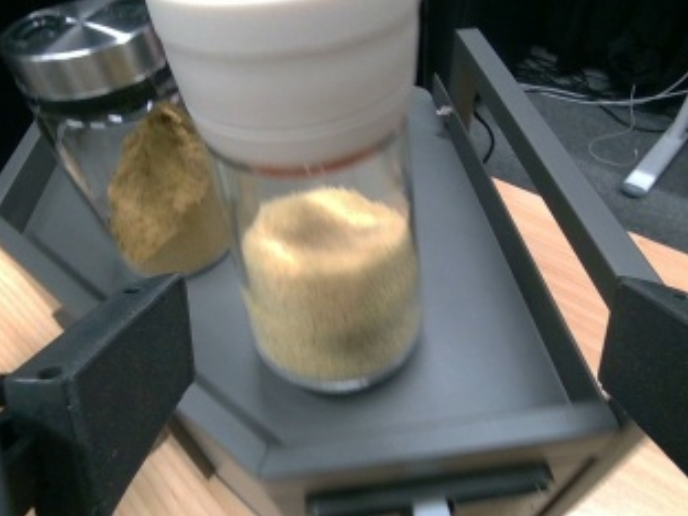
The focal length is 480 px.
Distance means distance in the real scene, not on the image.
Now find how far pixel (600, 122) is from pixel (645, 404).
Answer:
Approximately 1.80 m.
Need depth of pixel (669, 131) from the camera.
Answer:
Approximately 1.43 m.
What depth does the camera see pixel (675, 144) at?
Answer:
Approximately 1.40 m.
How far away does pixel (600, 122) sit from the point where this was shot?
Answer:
Approximately 1.60 m.
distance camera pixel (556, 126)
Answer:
Approximately 1.60 m.
